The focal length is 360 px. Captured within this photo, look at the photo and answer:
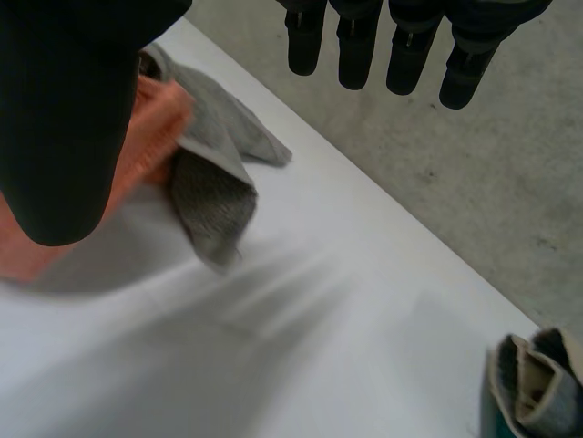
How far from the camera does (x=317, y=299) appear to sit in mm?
326

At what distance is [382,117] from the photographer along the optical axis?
2.175 feet

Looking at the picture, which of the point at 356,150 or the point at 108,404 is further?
the point at 356,150

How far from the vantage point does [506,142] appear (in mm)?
569

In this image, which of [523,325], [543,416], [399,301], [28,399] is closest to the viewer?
[28,399]

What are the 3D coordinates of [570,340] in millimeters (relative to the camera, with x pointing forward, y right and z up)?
(295, 234, -103)

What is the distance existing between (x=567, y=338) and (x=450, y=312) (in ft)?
0.476

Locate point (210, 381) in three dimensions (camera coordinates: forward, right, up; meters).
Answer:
(0.222, -0.048, -0.103)

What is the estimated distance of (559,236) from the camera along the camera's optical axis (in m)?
0.553

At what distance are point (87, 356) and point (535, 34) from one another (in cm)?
67.5

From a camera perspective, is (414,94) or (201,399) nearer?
(201,399)

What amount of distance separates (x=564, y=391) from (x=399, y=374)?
114mm

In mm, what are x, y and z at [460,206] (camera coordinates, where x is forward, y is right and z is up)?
(621, 299, 16)

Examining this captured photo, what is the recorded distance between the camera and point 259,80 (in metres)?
0.778

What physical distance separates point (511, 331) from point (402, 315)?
242 mm

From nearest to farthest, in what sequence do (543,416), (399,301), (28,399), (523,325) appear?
(28,399) → (543,416) → (399,301) → (523,325)

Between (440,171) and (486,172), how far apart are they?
0.073 meters

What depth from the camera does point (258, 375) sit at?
24.1cm

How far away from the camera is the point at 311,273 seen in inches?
13.87

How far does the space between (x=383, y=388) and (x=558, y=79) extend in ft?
1.707

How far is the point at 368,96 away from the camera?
0.670m

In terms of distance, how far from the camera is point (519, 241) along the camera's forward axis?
584mm

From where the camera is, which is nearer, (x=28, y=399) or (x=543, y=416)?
(x=28, y=399)
